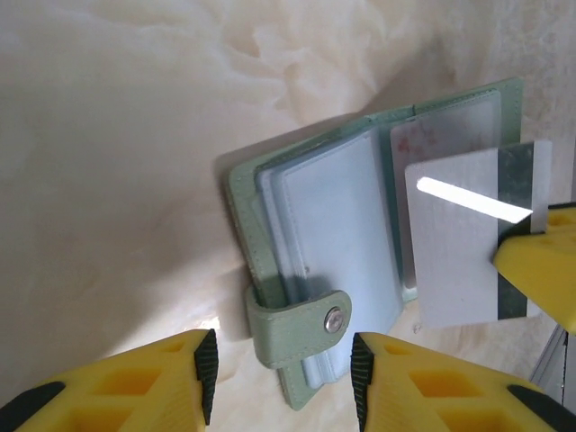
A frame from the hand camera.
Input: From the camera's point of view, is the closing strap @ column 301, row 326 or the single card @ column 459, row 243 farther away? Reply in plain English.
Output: The single card is further.
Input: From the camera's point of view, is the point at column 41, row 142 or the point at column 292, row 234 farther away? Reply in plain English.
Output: The point at column 292, row 234 is further.
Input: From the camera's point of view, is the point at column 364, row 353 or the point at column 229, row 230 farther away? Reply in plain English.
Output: The point at column 229, row 230 is further.
